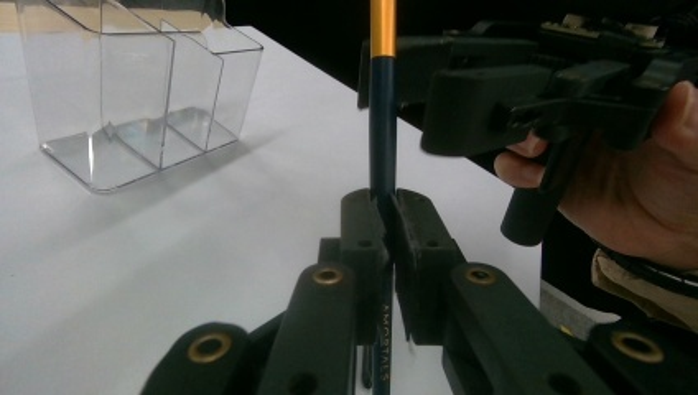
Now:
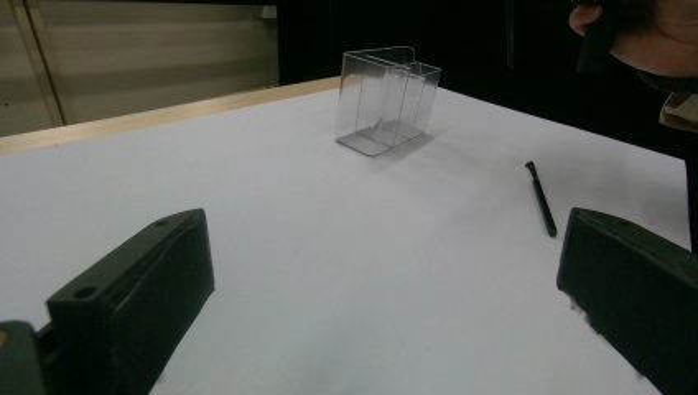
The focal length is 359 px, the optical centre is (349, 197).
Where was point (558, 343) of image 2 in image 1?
out of view
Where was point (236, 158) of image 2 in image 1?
out of view
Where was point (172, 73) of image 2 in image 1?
out of view
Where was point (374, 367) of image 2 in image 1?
out of view
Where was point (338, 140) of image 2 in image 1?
[44, 147]
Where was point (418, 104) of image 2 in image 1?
[215, 101]
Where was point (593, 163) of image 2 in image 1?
[454, 209]
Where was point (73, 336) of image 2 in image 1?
on the gripper
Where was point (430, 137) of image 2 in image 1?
[244, 149]
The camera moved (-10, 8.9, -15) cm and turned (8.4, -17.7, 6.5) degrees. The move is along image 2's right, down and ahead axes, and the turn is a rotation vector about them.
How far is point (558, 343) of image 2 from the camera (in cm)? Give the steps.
Match in image 1: out of view, so can't triangulate
Depth: about 21.9 cm
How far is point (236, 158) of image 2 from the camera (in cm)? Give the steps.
Match in image 1: out of view, so can't triangulate
Depth: about 36.0 cm
